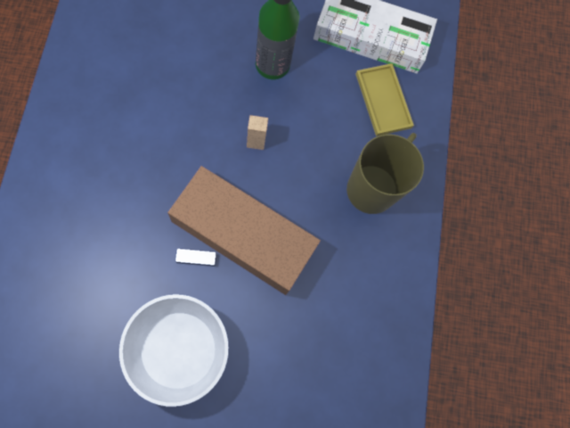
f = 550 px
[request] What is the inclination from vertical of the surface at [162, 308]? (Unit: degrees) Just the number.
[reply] 16
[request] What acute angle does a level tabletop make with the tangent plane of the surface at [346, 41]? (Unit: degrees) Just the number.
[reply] 90
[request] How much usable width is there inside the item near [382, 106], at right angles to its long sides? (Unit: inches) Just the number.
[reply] 2
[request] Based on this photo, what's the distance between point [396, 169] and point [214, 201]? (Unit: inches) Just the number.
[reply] 12
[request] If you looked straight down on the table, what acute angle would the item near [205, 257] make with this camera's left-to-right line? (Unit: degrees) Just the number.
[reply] 4
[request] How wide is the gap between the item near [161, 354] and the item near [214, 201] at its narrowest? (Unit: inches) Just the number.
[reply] 3
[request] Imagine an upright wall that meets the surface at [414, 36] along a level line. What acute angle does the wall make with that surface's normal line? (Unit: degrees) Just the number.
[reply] 0
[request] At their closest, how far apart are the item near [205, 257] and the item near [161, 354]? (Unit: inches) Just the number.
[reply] 3
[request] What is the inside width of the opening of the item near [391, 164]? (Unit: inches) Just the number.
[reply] 4
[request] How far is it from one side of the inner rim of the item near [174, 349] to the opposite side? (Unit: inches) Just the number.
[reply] 6
